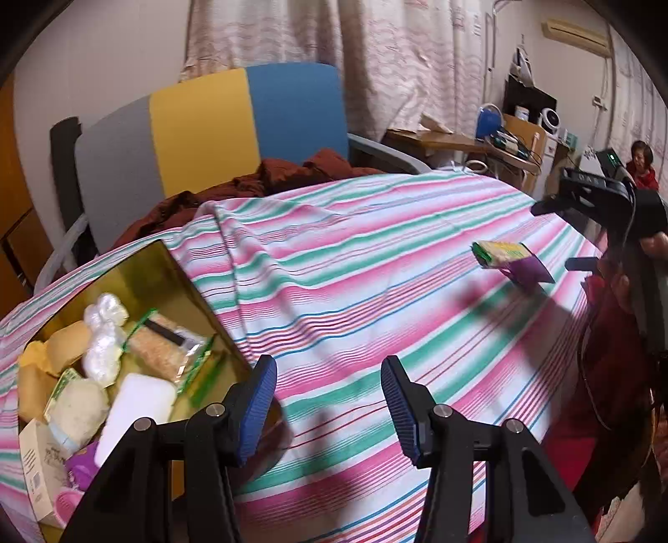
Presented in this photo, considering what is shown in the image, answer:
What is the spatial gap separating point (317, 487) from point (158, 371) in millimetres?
161

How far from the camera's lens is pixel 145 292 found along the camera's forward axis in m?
0.273

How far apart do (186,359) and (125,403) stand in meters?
0.072

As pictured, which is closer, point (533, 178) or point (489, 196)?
point (489, 196)

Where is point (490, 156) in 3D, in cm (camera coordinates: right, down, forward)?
(110.9, -91.5, 131.6)

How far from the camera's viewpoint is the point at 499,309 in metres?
0.247

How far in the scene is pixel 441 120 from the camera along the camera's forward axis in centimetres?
110.9

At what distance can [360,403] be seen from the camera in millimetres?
178

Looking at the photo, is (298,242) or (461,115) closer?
(298,242)

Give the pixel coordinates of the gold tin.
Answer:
(174,272)

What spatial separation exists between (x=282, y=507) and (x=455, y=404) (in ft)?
0.496

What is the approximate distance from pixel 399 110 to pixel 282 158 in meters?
0.565

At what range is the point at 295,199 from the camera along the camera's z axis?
1.432 feet

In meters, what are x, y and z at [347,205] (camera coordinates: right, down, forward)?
(0.033, -0.144, 0.415)

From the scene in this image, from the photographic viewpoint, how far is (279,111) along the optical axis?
767mm

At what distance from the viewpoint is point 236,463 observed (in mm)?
61

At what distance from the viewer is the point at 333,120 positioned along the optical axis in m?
0.860

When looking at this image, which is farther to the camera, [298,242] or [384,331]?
[298,242]
